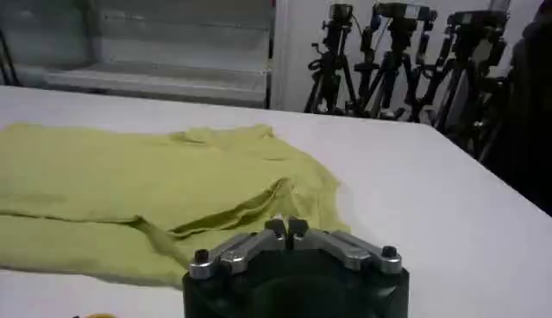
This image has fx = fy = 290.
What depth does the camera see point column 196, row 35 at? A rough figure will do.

139 cm

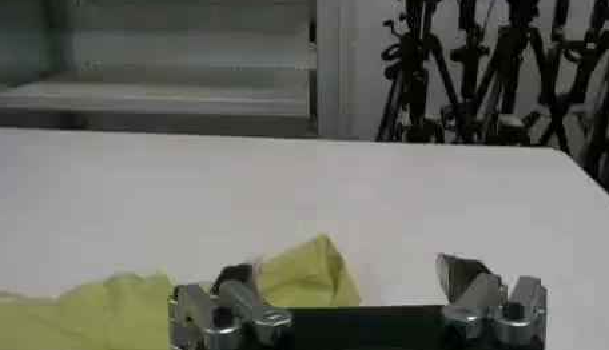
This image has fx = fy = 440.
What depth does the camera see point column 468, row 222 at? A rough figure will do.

43 cm

